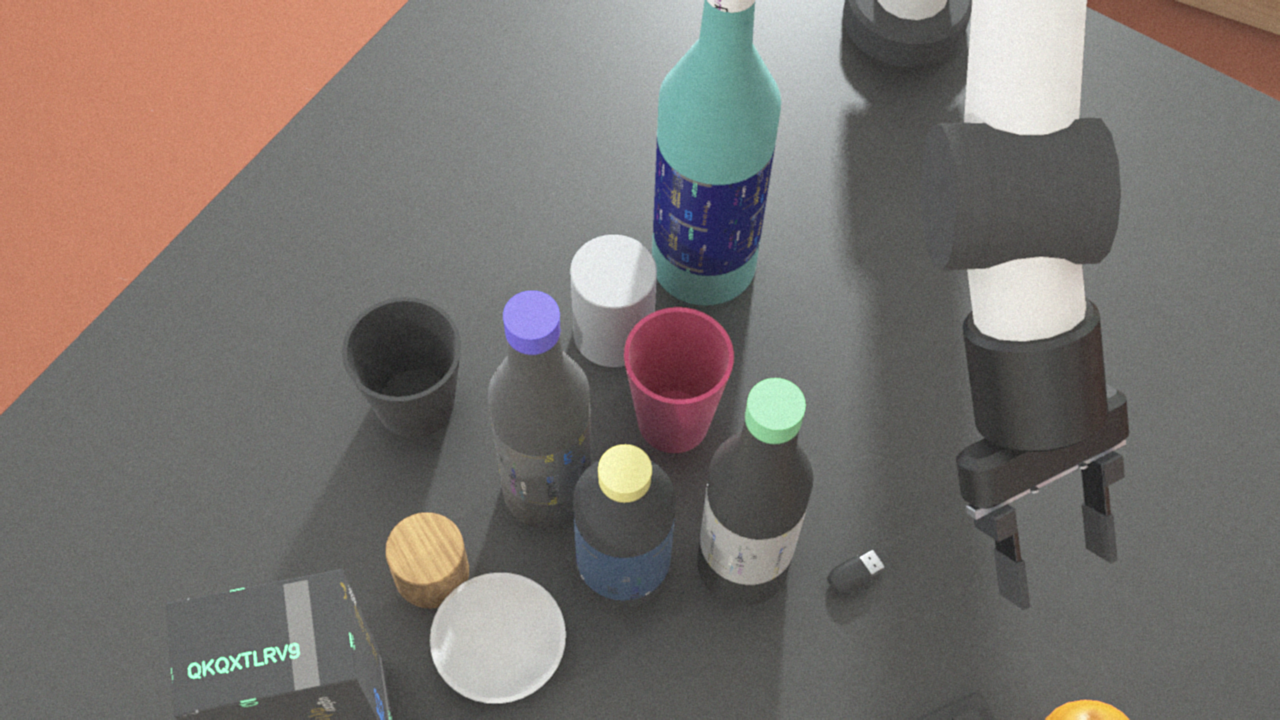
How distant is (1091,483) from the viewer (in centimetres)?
87.3

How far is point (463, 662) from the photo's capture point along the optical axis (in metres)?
0.956

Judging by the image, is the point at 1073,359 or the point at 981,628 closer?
the point at 1073,359

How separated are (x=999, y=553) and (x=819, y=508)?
0.173m

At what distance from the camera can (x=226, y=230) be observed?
1.111 meters

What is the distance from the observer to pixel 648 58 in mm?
1192

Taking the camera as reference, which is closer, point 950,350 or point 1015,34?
point 1015,34

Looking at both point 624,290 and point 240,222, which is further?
point 240,222

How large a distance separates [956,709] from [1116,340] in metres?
0.304

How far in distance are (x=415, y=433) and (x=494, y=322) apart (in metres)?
0.104

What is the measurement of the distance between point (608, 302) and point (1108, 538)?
1.121 feet

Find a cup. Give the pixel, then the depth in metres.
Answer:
(405, 363), 1.048 metres

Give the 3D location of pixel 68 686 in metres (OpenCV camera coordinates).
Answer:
(-0.356, 0.204, 0.950)

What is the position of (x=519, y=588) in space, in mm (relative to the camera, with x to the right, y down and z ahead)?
(-77, 145, 969)

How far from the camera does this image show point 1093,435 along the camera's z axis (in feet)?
2.761

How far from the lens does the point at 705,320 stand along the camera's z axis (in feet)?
3.195

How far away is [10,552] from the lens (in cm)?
99.1

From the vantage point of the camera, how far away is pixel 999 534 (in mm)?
837
